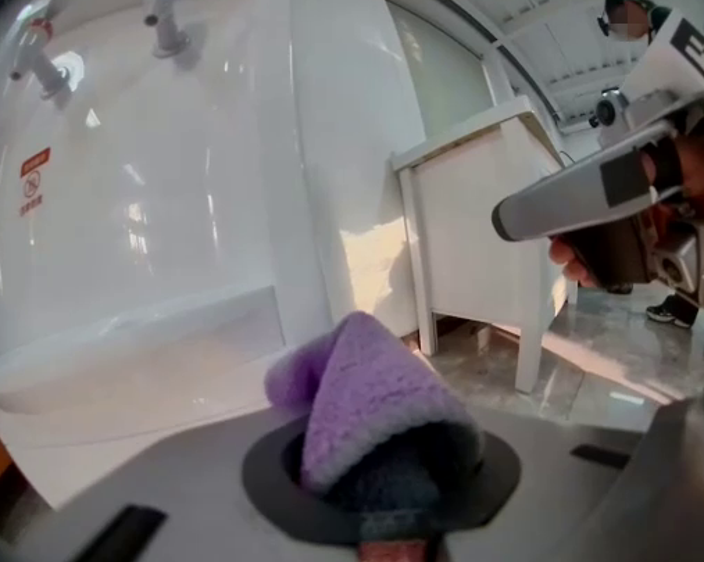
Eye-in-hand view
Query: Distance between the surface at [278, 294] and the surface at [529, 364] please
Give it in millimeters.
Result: 751 mm
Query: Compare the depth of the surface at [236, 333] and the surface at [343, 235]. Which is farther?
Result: the surface at [343, 235]
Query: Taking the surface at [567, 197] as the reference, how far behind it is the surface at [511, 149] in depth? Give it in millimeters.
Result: 335 mm
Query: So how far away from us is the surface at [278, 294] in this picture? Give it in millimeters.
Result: 607 mm
